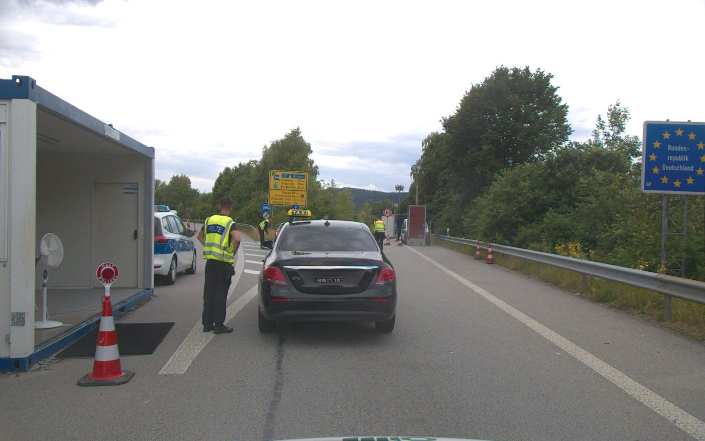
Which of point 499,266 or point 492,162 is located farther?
point 492,162

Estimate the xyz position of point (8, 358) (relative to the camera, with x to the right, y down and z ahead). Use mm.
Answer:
(-3420, 1317, 5804)

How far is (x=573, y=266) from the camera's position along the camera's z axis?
1406 cm

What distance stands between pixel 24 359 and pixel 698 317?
30.4 ft

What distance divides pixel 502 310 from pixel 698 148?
629cm

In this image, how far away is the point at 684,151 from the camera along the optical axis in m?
12.9

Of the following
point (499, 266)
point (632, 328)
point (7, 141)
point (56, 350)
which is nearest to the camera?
point (7, 141)

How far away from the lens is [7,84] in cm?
580

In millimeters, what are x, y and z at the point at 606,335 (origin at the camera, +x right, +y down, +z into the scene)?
(3396, 1550, 8133)

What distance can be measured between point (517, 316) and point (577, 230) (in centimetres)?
1105

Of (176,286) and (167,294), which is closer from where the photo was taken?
(167,294)

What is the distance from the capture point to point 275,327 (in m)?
7.59

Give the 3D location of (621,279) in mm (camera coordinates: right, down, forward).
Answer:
(5055, 1138, 11408)

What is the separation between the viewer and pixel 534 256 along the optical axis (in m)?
18.1

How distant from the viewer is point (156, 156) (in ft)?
38.4

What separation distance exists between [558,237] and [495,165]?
69.7 feet

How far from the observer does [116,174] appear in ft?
38.1

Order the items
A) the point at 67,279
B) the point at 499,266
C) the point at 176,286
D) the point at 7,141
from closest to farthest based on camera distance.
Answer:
1. the point at 7,141
2. the point at 67,279
3. the point at 176,286
4. the point at 499,266

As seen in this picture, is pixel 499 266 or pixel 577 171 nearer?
pixel 499 266

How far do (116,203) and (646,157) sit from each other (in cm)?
1118

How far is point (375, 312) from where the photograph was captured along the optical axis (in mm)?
7049

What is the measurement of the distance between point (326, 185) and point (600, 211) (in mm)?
46485

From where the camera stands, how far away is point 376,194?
137 ft
